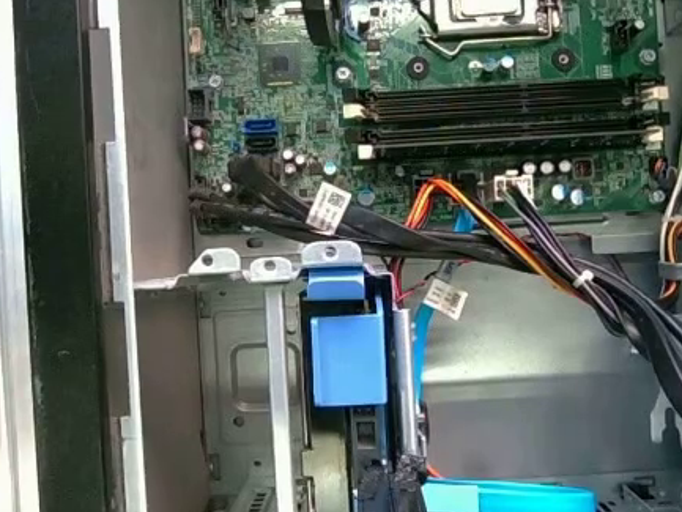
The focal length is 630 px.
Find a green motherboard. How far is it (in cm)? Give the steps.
Location: (276, 96)
Edge pixels: (188, 44), (659, 44)
Size in the image = 659 - 188 = 471 px
Actual size ≈ 24.3 cm
Distance from the camera = focal length × actual size / size in the image = 630 × 24.3 / 471 = 32.5 cm
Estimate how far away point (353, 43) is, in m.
0.321
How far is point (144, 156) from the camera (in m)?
0.244
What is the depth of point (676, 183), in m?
0.311
